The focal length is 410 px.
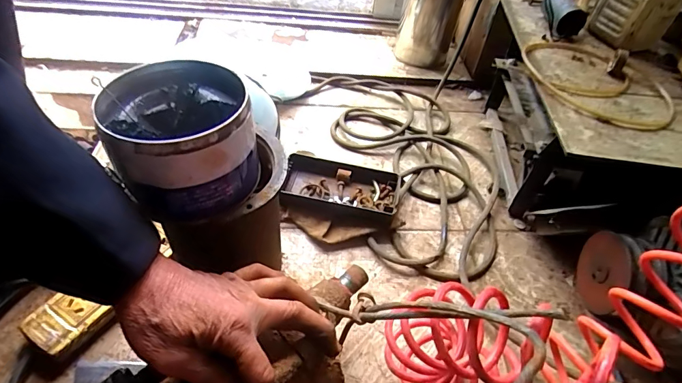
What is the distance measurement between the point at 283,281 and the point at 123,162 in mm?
158

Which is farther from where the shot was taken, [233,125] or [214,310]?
[233,125]

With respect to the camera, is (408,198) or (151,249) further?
(408,198)

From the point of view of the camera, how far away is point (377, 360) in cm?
48.8

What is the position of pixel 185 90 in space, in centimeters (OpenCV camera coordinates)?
(-14.4, -9.4, 37.9)

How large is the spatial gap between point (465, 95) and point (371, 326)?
1.919 ft

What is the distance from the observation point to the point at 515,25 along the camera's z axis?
0.65 m

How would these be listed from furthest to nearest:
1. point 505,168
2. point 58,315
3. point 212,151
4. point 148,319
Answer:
point 505,168 → point 58,315 → point 212,151 → point 148,319

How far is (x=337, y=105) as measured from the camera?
0.83 meters

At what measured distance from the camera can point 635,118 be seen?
0.48 metres

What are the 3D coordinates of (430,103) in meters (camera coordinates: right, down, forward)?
(0.182, -0.179, 0.832)

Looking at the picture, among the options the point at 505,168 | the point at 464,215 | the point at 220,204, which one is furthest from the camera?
the point at 505,168

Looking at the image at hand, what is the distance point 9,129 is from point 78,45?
89.7 cm

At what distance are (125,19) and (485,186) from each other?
0.89 meters

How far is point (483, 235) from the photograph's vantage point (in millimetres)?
628

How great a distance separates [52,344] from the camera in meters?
0.43

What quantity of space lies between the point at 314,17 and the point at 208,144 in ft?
2.73

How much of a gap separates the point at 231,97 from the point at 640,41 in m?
0.59

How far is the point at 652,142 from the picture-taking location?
1.485 ft

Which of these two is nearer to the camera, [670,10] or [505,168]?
[670,10]

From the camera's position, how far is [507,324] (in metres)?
0.28

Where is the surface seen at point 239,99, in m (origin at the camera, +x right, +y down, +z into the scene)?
(-0.093, -0.083, 0.373)

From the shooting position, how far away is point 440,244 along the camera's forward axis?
0.61m
